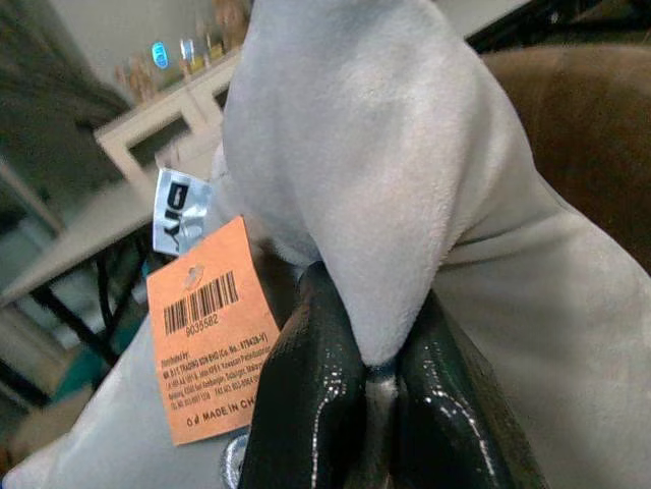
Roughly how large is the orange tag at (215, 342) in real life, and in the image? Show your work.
Physical size ≈ 5.0 cm
Edge pixels: (192, 249), (237, 428)
Apparent size = √((237 − 192)² + (428 − 249)²) = 185 px
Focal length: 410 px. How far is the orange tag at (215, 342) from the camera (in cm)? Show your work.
Distance from the camera = focal length × physical size ÷ apparent size = 410 × 5.0 ÷ 185 = 11.1 cm
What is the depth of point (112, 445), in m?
0.119
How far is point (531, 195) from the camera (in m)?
0.100
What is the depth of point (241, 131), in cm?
9.9
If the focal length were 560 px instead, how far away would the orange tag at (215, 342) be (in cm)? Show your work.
Distance from the camera = focal length × physical size ÷ apparent size = 560 × 5.0 ÷ 185 = 15.1 cm
